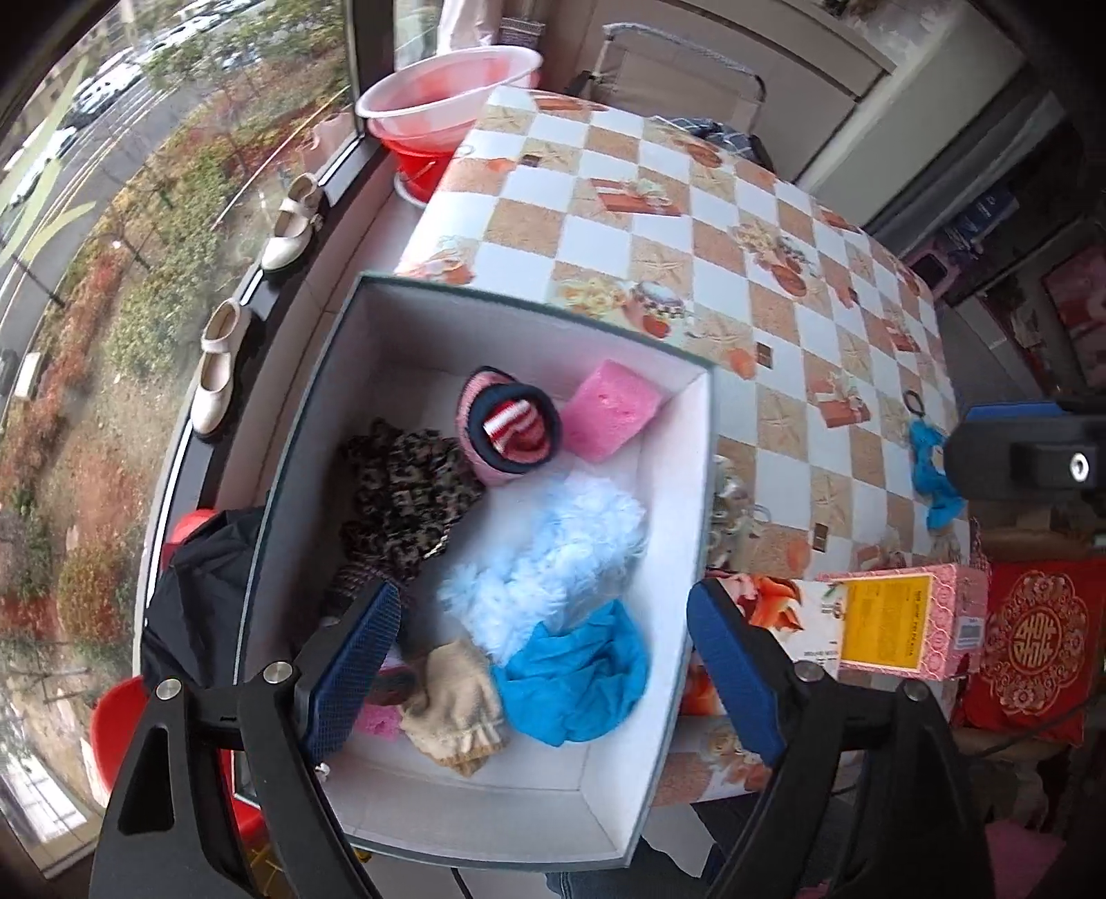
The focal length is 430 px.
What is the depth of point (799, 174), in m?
1.037
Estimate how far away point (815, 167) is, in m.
0.951
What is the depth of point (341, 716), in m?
0.070
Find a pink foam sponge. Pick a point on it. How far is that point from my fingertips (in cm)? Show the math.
Where the fingertips would meet: pixel (541, 582), depth ≈ 13.1 cm
Pink foam sponge: pixel (616, 401), depth ≈ 23.7 cm
Ahead = object depth − fingertip depth = 23.7 − 13.1 = 10.6 cm
Right of the fingertips ≈ 4.2 cm
Down from the fingertips ≈ -7.5 cm
Distance = √(ahead² + right² + down²) = √(10.6² + 4.2² + (-7.5)²) = 13.6 cm
